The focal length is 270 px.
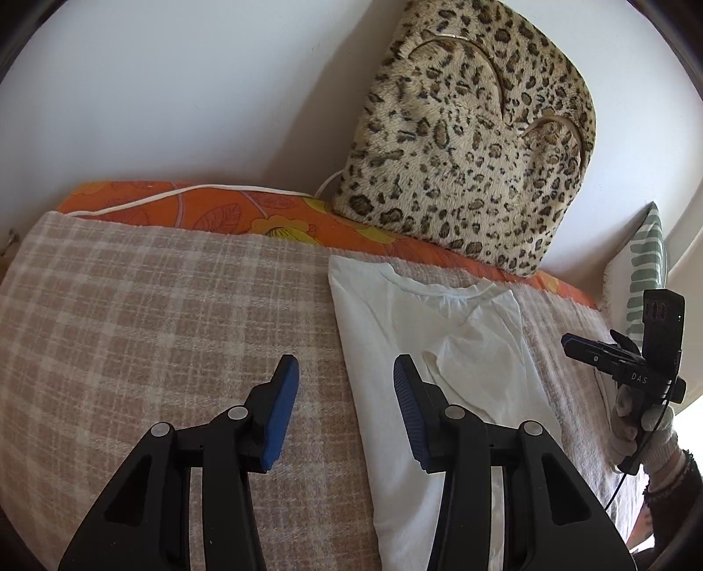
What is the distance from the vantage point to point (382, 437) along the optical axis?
0.150m

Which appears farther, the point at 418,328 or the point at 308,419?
the point at 418,328

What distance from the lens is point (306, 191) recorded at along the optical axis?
1.095 feet

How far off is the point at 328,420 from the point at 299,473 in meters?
0.038

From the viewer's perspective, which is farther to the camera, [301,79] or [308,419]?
[301,79]

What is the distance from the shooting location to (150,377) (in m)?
0.124

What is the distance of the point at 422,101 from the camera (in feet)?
0.702

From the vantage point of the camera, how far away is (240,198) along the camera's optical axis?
0.250 metres

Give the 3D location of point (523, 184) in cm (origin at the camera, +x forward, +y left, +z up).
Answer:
(28.7, -23.8, 14.5)

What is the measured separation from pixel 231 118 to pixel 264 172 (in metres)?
0.086

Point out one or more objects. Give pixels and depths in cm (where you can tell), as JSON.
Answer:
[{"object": "orange sheet", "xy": [246, 215], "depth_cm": 23.9}, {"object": "striped pillow", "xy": [641, 272]}, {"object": "plaid blanket", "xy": [154, 330], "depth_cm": 14.2}, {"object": "white shirt", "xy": [440, 334], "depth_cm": 22.2}]

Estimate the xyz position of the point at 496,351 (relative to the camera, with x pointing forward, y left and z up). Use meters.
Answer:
(0.234, -0.149, -0.059)

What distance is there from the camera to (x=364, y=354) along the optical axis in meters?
0.184

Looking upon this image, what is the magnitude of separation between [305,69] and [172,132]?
175 mm

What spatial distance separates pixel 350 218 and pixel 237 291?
153 millimetres

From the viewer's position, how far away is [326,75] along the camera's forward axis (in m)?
0.233

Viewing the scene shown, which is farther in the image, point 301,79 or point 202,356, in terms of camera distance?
point 301,79

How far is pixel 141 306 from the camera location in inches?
5.81
